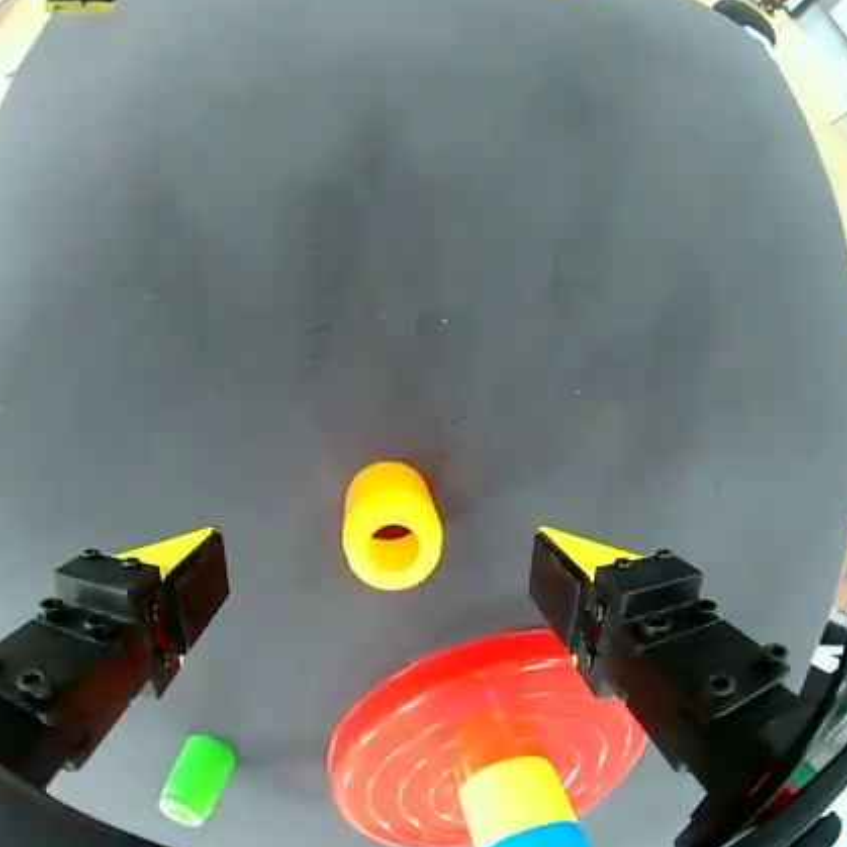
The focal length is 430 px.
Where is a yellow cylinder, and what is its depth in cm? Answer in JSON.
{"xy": [389, 512], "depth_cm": 10.5}
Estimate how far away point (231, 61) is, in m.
0.163
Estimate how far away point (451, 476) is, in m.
0.156
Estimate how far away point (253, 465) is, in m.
0.155
